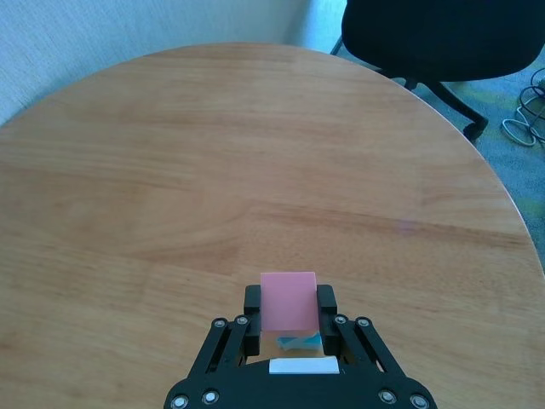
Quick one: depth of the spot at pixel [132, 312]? roughly 27.3cm
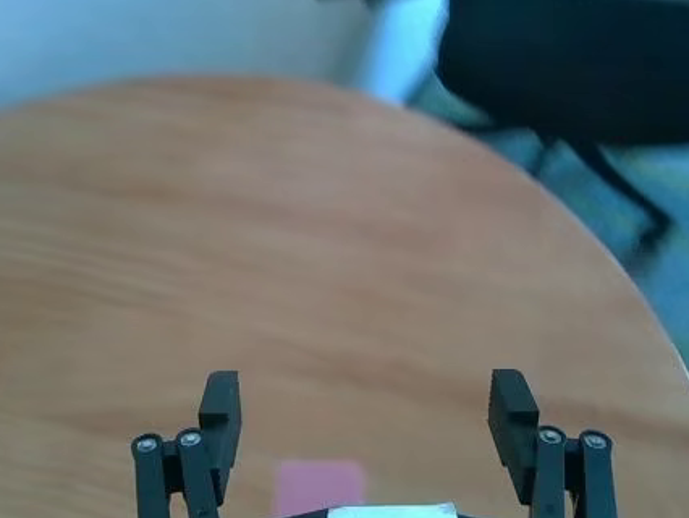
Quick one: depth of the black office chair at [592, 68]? roughly 102.3cm
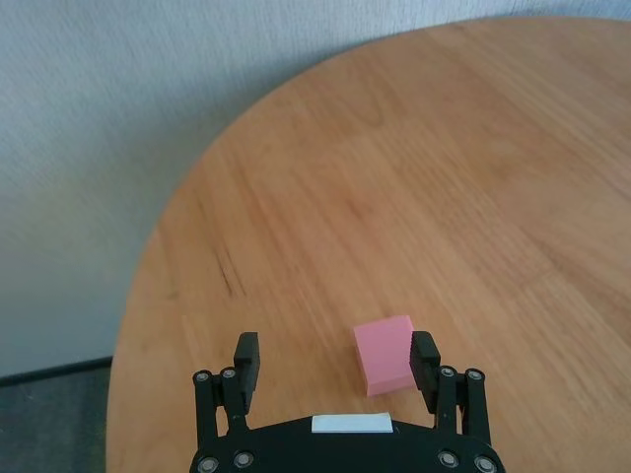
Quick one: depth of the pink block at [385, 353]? roughly 19.3cm
